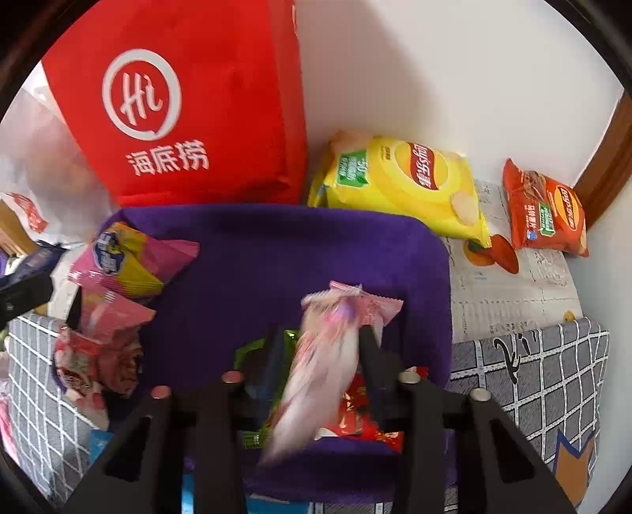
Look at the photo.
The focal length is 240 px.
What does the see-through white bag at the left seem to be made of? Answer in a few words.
Thin, flexible plastic
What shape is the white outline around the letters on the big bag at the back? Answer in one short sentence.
It is a circle.
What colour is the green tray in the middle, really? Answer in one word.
Purple
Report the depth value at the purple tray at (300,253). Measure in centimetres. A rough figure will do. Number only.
21
